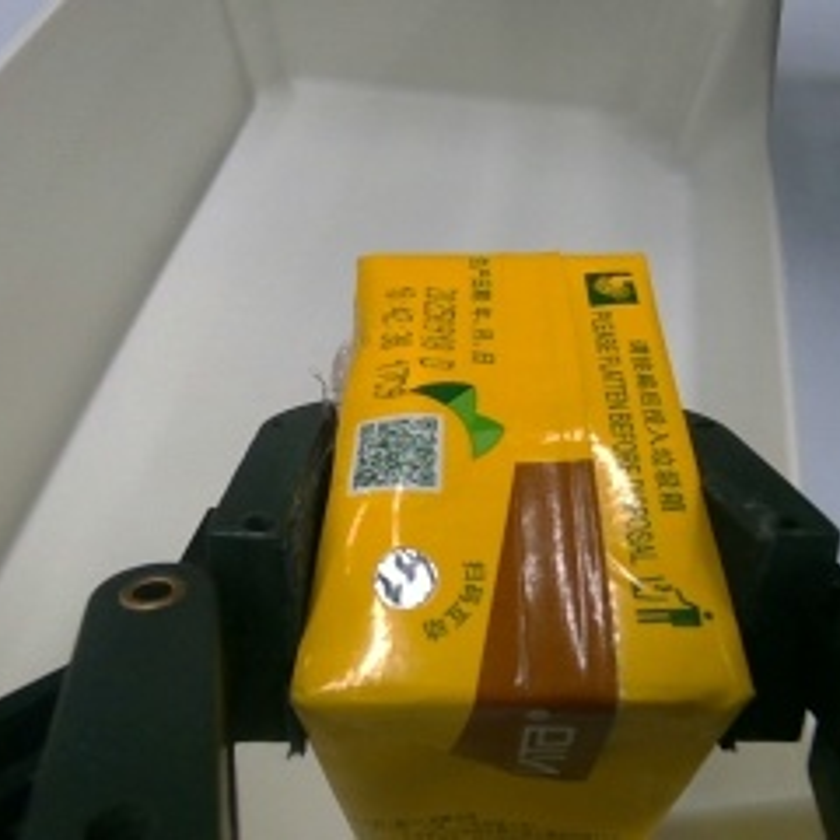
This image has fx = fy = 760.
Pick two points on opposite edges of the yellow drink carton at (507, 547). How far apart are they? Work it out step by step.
Physical span ≈ 4.0 cm
Opposite edges: (320, 547), (712, 547)
Apparent span = 712 - 320 = 392 px
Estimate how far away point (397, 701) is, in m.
0.070
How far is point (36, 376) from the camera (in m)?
0.203
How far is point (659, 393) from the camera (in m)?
0.090
